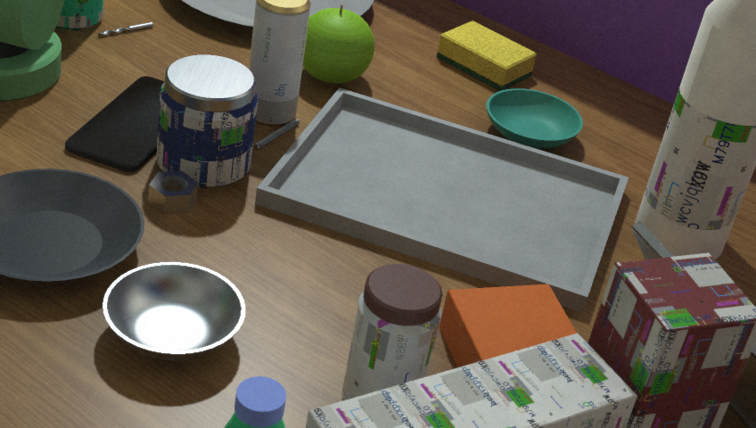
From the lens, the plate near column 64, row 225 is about 109 cm away.
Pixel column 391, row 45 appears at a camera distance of 146 cm.
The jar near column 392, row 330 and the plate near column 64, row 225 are 35 cm apart.
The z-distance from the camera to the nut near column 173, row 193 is 112 cm.
